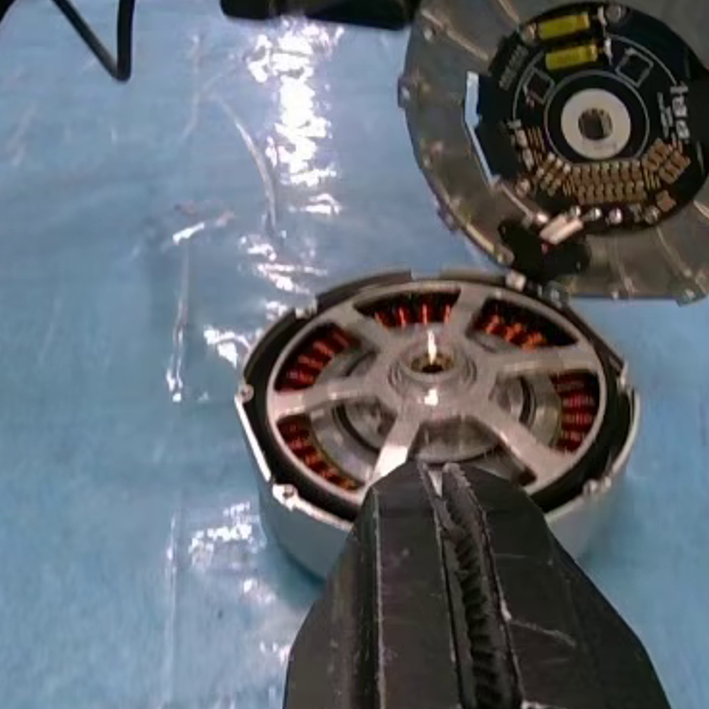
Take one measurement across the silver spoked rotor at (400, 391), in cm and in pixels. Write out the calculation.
True span: about 8.0 cm
Opposite edges: (267, 400), (604, 379)
Apparent span = sqrt((604 - 267)^2 + (400 - 379)^2) = 338 px
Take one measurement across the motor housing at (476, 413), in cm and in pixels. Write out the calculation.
True span: about 9.0 cm
Opposite edges: (245, 435), (637, 399)
Apparent span = sqrt((637 - 245)^2 + (435 - 399)^2) = 394 px
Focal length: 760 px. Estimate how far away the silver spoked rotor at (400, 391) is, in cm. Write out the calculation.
Distance from the camera = focal length * true span / apparent span = 760 * 8.0 / 338 = 18.0 cm
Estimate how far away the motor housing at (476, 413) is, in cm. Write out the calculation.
Distance from the camera = focal length * true span / apparent span = 760 * 9.0 / 394 = 17.4 cm
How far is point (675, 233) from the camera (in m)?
0.182
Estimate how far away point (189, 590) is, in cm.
18.1
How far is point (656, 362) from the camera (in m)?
0.232
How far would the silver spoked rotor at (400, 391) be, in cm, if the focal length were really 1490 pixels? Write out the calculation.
Distance from the camera = focal length * true span / apparent span = 1490 * 8.0 / 338 = 35.3 cm
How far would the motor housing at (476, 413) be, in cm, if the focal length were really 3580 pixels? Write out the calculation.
Distance from the camera = focal length * true span / apparent span = 3580 * 9.0 / 394 = 81.8 cm
